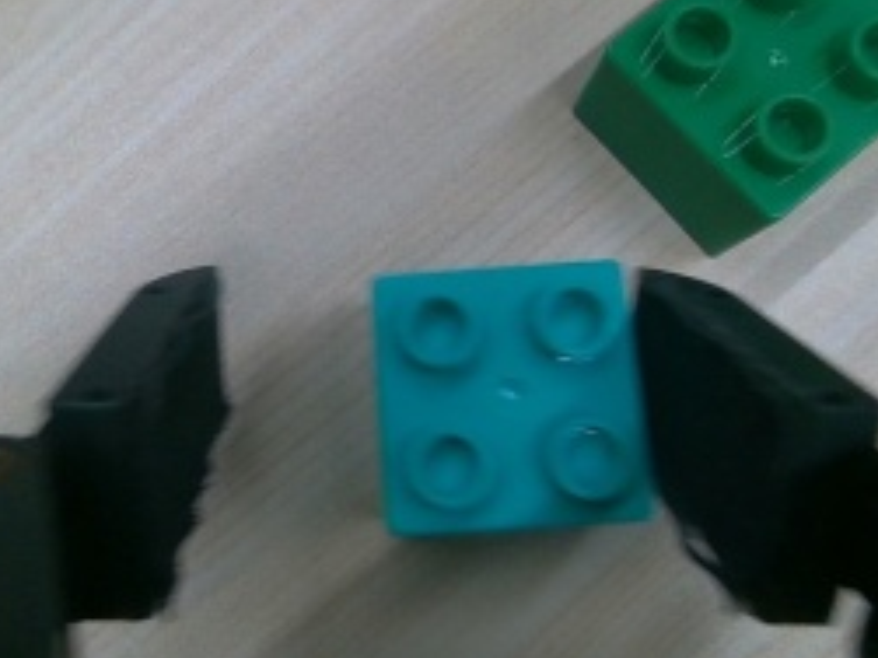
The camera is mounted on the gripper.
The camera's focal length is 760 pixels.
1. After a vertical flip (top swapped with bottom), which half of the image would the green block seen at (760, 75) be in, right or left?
right
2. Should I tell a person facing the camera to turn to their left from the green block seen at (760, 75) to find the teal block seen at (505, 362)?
no
